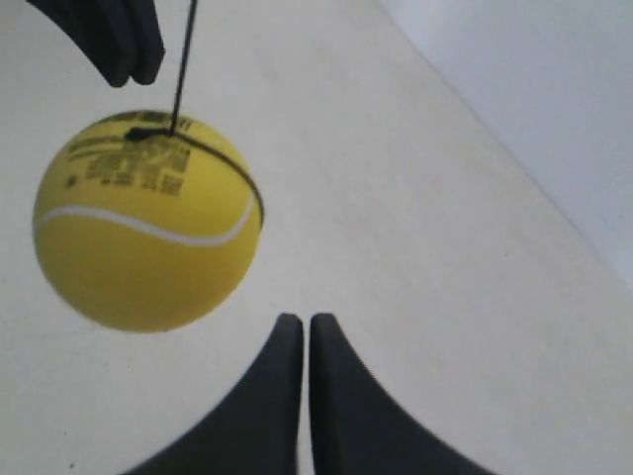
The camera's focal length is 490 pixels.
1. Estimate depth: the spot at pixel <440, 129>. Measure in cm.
65.7
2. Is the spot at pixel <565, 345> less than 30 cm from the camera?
No
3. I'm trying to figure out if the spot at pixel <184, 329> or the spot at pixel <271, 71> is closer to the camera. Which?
spot at pixel <184, 329>
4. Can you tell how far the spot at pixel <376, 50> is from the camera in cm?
76.3
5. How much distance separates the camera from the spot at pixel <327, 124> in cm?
56.6
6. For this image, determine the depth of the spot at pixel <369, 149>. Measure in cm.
56.0
